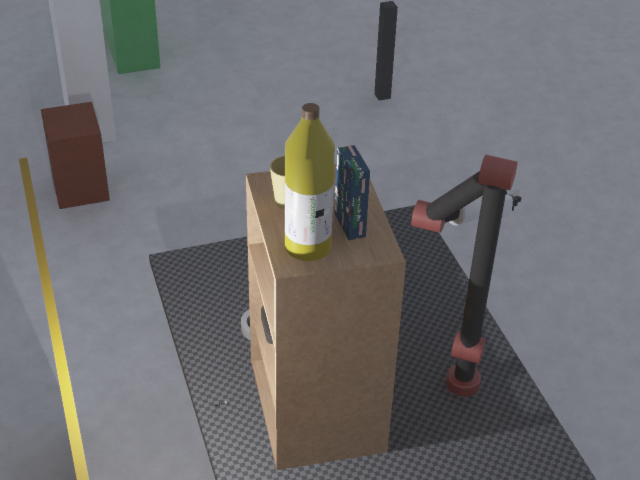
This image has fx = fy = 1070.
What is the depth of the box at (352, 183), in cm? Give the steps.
Actual size ~ 18.0 cm
Edges: (350, 239), (354, 145)
Apparent size = sqrt((354 - 350)**2 + (239 - 145)**2) = 94 px
Depth = focal length * actual size / apparent size = 1070 * 18.0 / 94 = 204.9 cm
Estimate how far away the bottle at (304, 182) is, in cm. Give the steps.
Actual size ~ 8.6 cm
Edges: (285, 182), (333, 182)
Apparent size = 333 - 285 = 48 px
Depth = focal length * actual size / apparent size = 1070 * 8.6 / 48 = 191.7 cm
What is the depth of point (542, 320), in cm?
360.1
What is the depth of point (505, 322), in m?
3.59
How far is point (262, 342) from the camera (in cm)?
234.0
